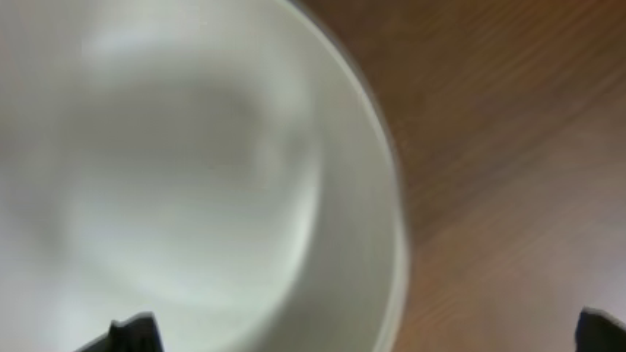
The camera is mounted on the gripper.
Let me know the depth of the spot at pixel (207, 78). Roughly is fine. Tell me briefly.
Somewhere near 21 centimeters.
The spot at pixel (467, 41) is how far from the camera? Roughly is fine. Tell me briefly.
Approximately 18 centimeters.
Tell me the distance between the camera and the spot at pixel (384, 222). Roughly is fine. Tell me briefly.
19 centimeters.
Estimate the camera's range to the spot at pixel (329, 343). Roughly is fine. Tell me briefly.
Maybe 19 centimeters.
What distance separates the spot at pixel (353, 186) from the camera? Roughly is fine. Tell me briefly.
The depth is 20 centimeters.
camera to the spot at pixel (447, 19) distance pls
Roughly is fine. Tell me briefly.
Estimated at 19 centimeters.
